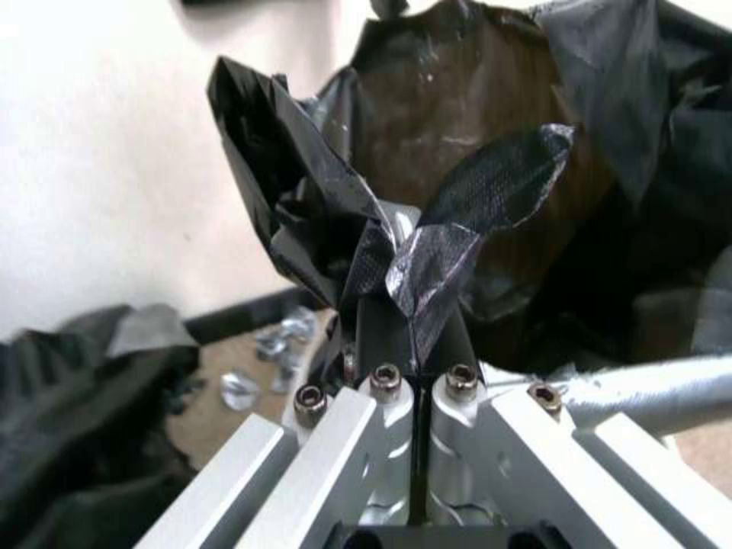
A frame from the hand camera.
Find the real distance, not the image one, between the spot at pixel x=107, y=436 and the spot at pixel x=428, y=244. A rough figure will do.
roughly 41 centimetres
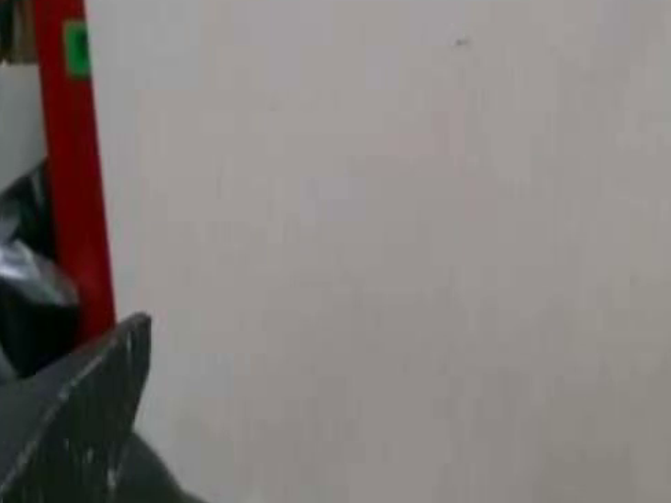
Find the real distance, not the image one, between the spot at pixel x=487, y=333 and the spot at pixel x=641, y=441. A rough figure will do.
roughly 11 centimetres
